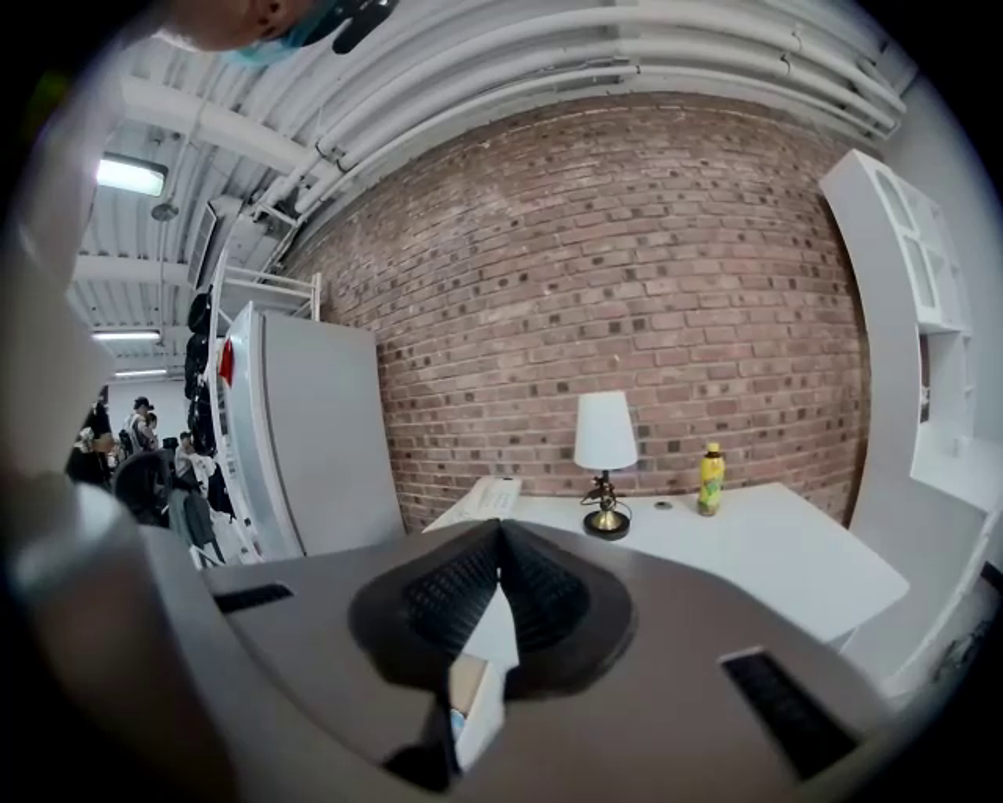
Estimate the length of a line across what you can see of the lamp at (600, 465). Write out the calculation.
True size ≈ 13.0 cm
Edge pixels: (577, 465), (632, 465)
Size in pixels = 632 - 577 = 55 px
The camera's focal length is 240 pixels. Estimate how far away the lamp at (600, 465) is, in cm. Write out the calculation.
Distance = focal length · true size / size in pixels = 240 · 13.0 / 55 = 56.7 cm
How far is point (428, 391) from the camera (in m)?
0.986
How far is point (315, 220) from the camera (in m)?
1.289
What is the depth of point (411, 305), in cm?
98.4
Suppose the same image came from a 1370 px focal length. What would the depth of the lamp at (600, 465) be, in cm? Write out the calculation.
Distance = focal length · true size / size in pixels = 1370 · 13.0 / 55 = 323.8 cm
